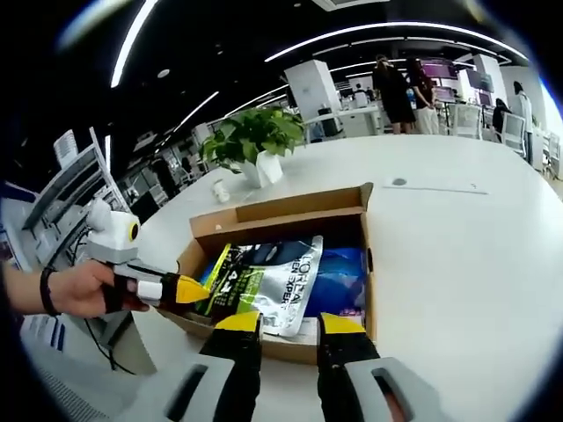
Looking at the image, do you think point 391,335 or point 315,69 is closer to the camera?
point 391,335

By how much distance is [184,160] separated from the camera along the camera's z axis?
4.755 meters

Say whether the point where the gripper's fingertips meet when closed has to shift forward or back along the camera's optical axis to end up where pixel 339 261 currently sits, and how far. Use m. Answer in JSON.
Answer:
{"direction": "forward", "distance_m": 0.067}

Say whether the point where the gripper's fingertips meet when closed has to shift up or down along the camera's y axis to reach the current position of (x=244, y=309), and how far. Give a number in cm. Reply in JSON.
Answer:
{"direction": "down", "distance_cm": 3.2}

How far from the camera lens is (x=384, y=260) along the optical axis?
244 mm

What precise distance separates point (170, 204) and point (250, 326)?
141.7 cm

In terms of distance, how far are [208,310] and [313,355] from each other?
139mm

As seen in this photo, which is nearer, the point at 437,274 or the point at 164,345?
the point at 437,274

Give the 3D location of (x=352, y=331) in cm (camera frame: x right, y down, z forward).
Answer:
(3.1, 5.2, 7.7)

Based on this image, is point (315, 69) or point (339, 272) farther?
point (315, 69)

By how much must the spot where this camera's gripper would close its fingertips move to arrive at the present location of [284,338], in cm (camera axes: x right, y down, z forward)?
(-1.5, 4.0, 1.0)

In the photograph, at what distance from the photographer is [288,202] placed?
0.400 metres

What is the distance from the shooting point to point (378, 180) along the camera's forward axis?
0.436 metres

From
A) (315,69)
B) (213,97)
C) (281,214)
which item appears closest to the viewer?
(281,214)

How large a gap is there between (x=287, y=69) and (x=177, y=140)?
4.052m

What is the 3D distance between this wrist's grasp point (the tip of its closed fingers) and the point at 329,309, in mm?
61

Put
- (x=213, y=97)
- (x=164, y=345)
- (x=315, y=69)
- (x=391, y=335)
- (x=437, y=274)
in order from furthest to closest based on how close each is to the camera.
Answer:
1. (x=213, y=97)
2. (x=315, y=69)
3. (x=164, y=345)
4. (x=437, y=274)
5. (x=391, y=335)

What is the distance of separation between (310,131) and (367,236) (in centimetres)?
437.3

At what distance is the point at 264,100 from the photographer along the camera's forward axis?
4.825m

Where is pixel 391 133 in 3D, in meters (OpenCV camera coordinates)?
(1.514, -1.373, 2.181)

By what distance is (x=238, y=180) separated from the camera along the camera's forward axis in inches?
35.23

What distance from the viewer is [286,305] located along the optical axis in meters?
0.163

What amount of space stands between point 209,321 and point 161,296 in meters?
0.067

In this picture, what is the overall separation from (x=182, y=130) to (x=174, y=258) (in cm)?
629.6

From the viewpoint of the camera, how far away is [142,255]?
23.69 inches

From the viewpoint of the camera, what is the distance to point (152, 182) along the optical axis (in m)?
4.421

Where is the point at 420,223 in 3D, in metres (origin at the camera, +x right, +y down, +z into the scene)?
(0.232, -0.005, 0.270)
